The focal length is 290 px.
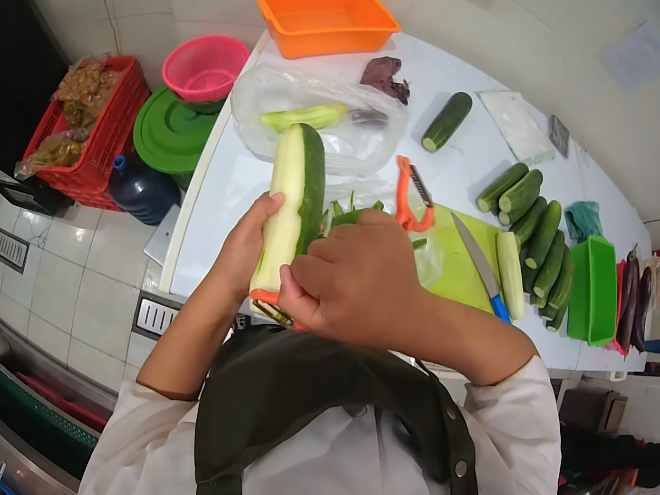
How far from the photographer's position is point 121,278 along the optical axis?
1.278 metres

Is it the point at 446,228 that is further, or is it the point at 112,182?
the point at 112,182

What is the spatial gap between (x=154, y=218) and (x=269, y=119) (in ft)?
3.578

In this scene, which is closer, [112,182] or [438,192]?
[438,192]

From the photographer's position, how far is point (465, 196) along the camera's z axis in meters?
0.594

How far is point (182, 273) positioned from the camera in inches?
17.78

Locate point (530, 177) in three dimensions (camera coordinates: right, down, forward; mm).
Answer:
(470, -168, 549)

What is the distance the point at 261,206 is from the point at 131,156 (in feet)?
4.179

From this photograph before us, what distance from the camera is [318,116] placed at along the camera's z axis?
1.640 feet

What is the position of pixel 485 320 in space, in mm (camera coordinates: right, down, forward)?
(149, 67, 243)

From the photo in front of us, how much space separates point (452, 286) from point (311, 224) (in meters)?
0.371

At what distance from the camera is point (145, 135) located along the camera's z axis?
0.877 metres

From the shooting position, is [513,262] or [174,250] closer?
[174,250]

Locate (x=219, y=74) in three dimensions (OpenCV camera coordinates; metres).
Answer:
(-0.417, -0.695, 0.949)

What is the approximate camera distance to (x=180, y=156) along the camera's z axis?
896mm

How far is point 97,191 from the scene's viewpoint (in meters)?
0.992

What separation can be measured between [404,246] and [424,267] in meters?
0.272

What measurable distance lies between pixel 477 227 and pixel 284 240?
47.8 cm

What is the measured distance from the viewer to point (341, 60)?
602mm

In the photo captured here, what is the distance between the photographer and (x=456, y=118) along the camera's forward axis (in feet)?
1.890

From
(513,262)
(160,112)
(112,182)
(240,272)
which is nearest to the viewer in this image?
(240,272)

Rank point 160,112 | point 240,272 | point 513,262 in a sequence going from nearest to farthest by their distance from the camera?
point 240,272, point 513,262, point 160,112

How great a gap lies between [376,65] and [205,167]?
46.3cm
